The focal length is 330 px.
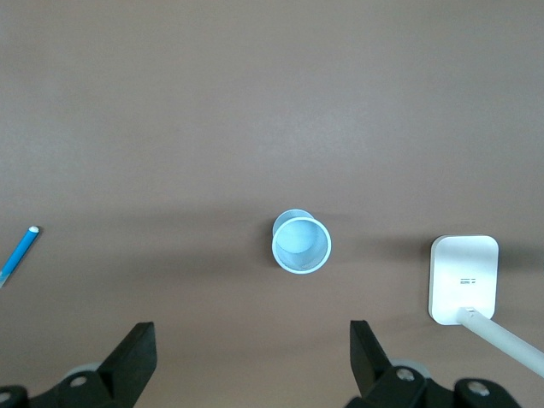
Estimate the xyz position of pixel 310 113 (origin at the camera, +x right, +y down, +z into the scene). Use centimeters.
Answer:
(6.7, -15.6, 56.9)

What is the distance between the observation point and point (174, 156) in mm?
576

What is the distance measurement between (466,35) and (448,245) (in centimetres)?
36.2

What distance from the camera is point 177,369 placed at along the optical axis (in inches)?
24.64

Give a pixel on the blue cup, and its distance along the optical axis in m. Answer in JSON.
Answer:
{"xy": [300, 243], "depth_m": 0.585}

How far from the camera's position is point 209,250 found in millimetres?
598

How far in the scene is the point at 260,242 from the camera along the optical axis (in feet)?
1.958

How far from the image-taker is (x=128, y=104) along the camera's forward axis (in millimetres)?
564

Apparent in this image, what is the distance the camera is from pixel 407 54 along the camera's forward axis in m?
0.558

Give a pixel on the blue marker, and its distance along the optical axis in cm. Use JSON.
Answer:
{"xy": [18, 257], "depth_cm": 58.5}

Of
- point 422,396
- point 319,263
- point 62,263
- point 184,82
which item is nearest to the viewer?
point 422,396

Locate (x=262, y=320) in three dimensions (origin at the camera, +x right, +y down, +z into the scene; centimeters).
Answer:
(-1.8, 21.7, 61.6)

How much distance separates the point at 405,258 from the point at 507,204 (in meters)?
0.210

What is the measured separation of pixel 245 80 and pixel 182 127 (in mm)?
133

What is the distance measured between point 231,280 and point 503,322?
1.717ft

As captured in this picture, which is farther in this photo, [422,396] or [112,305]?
[112,305]

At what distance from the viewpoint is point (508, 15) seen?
552mm

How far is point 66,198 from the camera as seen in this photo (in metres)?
0.583

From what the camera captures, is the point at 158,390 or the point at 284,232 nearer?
the point at 284,232
